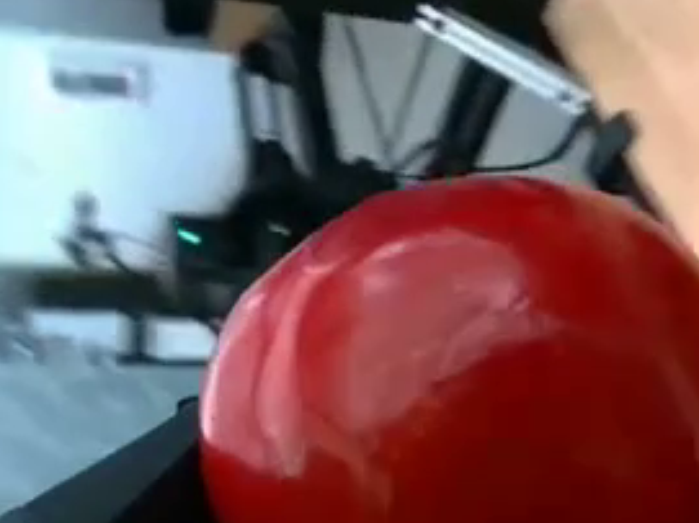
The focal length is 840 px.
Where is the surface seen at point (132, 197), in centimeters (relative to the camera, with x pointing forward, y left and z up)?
(543.3, 136.6, 40.6)

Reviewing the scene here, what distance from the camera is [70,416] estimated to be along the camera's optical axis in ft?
8.162

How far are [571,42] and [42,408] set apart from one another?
7.247 ft

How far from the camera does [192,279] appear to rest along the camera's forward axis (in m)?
0.759

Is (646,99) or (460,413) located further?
(646,99)

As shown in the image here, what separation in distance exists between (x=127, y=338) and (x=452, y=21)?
189.07 inches

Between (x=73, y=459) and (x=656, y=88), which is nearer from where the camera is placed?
(x=656, y=88)

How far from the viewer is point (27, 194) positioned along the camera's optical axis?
5.292 m

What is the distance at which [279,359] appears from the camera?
0.080 metres

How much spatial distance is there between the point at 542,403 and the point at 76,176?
5.577 meters

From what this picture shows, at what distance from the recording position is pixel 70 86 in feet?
17.409

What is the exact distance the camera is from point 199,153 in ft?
18.123

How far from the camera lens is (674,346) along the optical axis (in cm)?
7.6

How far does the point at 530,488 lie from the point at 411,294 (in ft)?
0.067

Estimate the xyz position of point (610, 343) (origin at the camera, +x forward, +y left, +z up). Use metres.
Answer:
(0.074, -0.024, -0.007)

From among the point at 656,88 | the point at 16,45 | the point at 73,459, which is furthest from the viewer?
the point at 16,45

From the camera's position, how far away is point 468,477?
73 millimetres

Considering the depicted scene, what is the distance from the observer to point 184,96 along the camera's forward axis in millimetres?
5495

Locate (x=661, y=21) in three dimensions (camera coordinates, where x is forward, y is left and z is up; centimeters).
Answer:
(55.3, -21.0, 16.1)

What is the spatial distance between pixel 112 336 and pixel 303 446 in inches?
210.50

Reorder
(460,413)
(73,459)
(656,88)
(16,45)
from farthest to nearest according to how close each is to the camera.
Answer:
(16,45) → (73,459) → (656,88) → (460,413)

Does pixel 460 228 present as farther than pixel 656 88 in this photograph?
No
